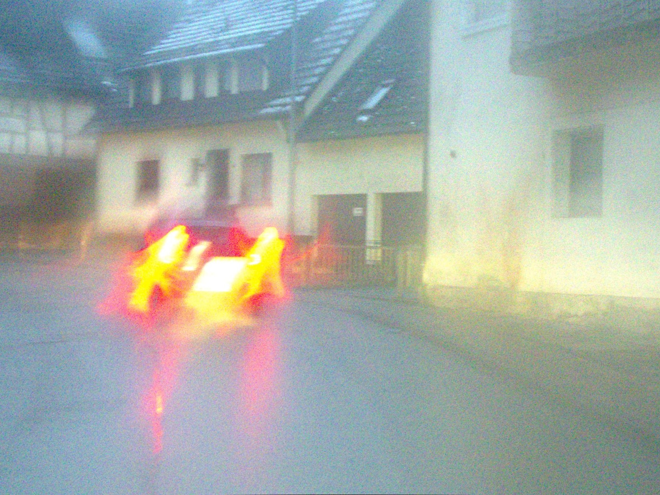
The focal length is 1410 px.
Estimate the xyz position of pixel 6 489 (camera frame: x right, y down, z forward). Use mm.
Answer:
(-1779, 1324, 7793)

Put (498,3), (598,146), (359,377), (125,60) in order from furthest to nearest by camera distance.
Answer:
(125,60) > (498,3) > (598,146) > (359,377)

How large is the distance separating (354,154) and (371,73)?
2841mm

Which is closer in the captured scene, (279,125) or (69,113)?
(279,125)

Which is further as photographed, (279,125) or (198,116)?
(198,116)

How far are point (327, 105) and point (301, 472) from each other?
1069 inches

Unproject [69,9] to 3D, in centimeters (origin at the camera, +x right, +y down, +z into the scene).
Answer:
(-880, -800, 4784)

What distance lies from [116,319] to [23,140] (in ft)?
83.6

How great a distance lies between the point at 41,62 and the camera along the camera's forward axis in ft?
148

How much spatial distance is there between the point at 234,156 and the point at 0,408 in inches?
1074

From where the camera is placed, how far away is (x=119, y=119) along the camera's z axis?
142 ft

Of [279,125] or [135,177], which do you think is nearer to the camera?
[279,125]

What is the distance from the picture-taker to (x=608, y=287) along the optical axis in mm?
18501

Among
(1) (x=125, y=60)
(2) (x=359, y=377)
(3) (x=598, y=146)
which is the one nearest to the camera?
(2) (x=359, y=377)

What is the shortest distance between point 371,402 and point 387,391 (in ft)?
2.28

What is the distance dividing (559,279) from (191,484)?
12272mm

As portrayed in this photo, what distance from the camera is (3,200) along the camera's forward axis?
4339cm

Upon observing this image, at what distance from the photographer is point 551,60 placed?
1834cm

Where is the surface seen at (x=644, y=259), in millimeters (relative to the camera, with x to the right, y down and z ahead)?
(3960, 154, 17780)

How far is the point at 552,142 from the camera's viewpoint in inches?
782

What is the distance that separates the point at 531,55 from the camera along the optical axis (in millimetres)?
18808

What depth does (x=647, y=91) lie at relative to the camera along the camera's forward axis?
58.5 ft

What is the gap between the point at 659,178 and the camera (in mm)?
17518
